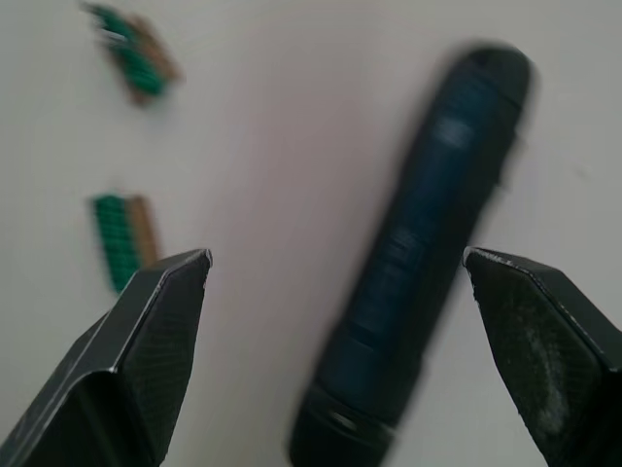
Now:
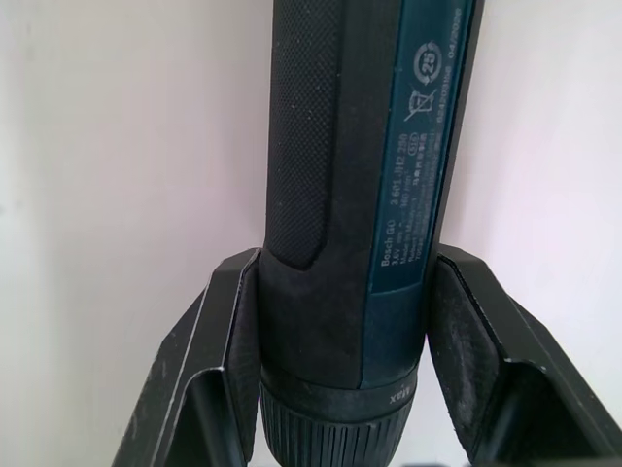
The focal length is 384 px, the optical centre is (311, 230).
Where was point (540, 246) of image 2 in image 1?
hidden
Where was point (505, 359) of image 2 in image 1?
on the gripper
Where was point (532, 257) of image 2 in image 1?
hidden
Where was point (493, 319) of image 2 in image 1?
on the gripper
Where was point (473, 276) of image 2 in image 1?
on the gripper
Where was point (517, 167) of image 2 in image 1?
hidden
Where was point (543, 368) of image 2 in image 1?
on the gripper
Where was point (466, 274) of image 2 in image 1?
on the gripper
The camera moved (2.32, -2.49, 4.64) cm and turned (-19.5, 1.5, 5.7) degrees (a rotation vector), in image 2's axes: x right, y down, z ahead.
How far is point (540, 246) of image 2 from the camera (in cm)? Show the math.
In image 1: hidden, so can't triangulate
Estimated depth: about 11.2 cm
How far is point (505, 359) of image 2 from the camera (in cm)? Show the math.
In image 1: it moves with the camera, so can't triangulate
Estimated depth: about 5.8 cm
